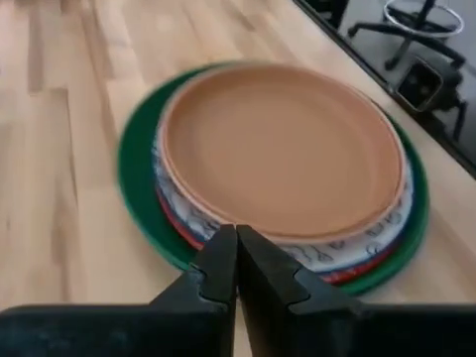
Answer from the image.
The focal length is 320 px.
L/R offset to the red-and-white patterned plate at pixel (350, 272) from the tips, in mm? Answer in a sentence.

Compared with the fingertips, the red-and-white patterned plate at pixel (350, 272) sits off to the side by 83mm right.

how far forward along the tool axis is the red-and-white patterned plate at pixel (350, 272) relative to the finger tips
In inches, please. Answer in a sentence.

Along where the gripper points, the separation between its tips and the red-and-white patterned plate at pixel (350, 272) is 3.1in.

